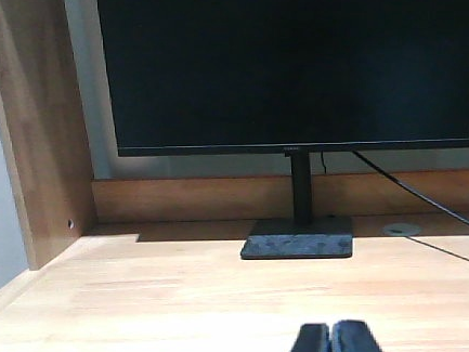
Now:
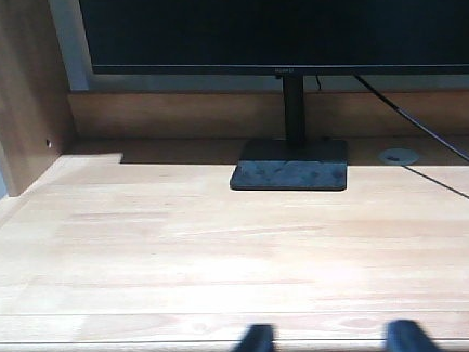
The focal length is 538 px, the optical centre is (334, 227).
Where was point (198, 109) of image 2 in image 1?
[212, 193]
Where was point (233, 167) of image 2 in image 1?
[243, 241]
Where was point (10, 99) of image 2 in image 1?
[40, 179]
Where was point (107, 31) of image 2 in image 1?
[133, 118]
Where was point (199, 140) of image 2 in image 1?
[212, 221]
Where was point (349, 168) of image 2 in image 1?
[354, 240]
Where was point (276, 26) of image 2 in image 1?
[285, 110]
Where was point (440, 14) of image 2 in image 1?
[431, 96]
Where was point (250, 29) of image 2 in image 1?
[261, 113]
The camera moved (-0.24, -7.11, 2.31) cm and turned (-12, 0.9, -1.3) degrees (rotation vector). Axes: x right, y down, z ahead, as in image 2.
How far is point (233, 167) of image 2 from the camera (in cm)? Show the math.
Match in image 1: (243, 241)
Lens distortion: small
Without the rotation = (243, 241) rotated by (12, -0.9, 1.3) degrees = (234, 125)
Disparity in y = 125 − 167 = -42 px
Pixels from centre = 125 − 227 = -102 px
Depth = (focal length × move down − pixels from centre × move ahead) ÷ disparity = (538 × (-7.11) − (-102) × 2.31) ÷ (-42) = (-3825.18 − (-235.62)) ÷ (-42) = -3589.56 ÷ (-42) = 85.5 cm
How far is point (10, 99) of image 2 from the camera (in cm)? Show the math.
Match in image 1: (40, 179)
Lens distortion: small
Without the rotation = (40, 179) rotated by (12, -0.9, 1.3) degrees = (18, 53)
Disparity in y = 53 − 99 = -46 px
Pixels from centre = 53 − 227 = -174 px
Depth = (focal length × move down − pixels from centre × move ahead) ÷ disparity = (538 × (-7.11) − (-174) × 2.31) ÷ (-46) = (-3825.18 − (-401.94)) ÷ (-46) = -3423.24 ÷ (-46) = 74.4 cm
